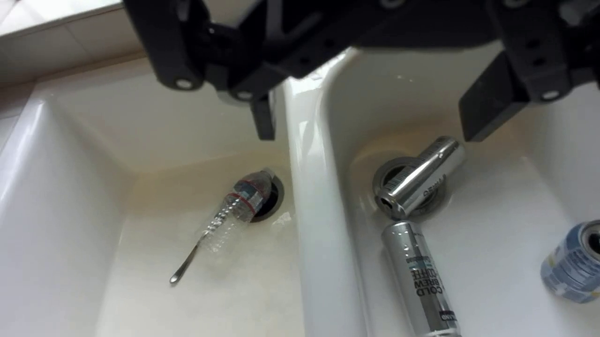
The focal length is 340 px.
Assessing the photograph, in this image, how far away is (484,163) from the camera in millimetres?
299

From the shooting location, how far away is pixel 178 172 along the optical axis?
1.281ft

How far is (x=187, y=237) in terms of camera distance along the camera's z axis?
342 millimetres

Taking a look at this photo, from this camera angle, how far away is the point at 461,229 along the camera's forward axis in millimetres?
274

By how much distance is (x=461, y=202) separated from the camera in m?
0.285

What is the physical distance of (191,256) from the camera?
328 mm

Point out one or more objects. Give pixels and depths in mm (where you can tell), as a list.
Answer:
- drain (277,201)
- blue-and-white can (569,262)
- clear plastic bottle (251,192)
- fork (185,267): 324 mm

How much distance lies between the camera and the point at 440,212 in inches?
11.19

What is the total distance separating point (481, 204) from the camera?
11.08 inches
